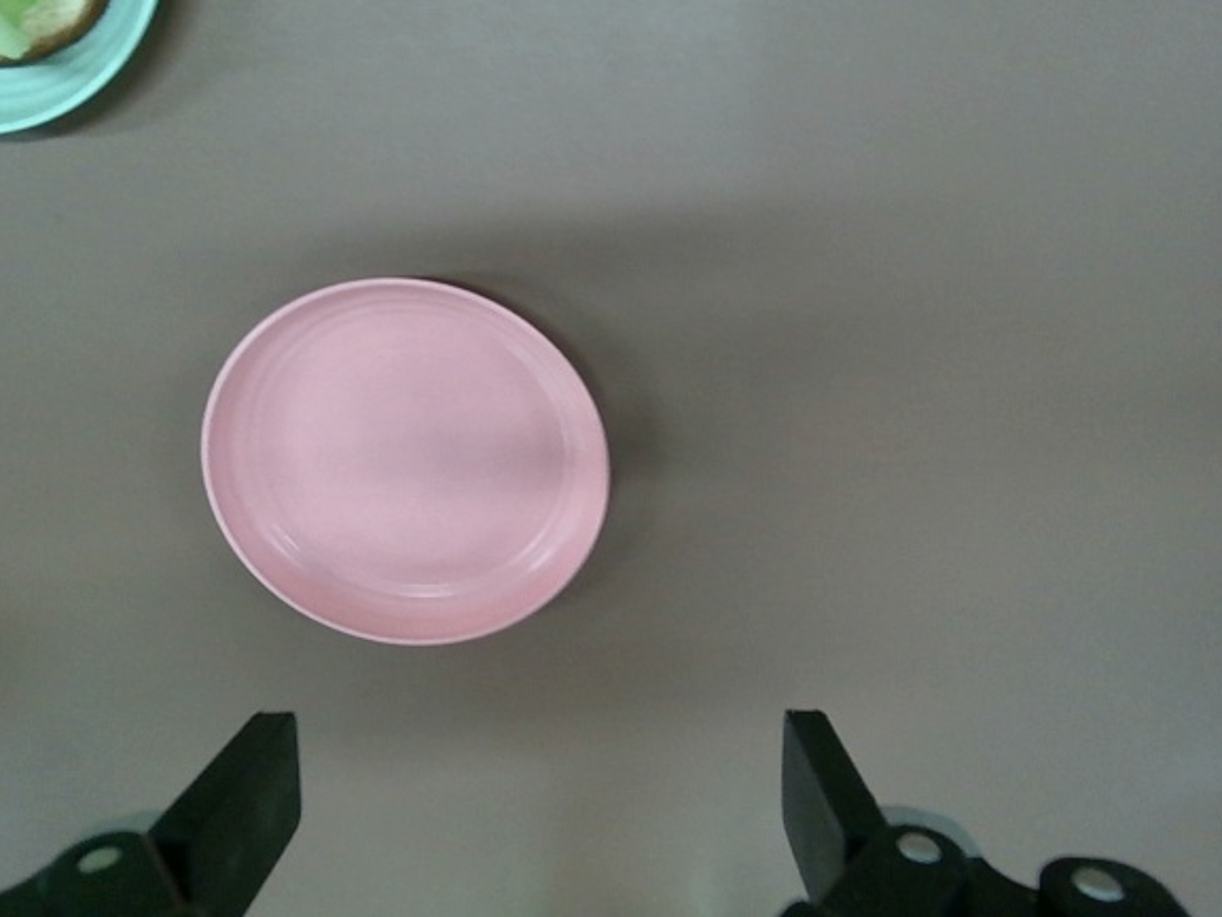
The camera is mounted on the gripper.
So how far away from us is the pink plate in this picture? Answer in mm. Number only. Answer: 419
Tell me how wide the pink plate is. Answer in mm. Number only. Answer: 196
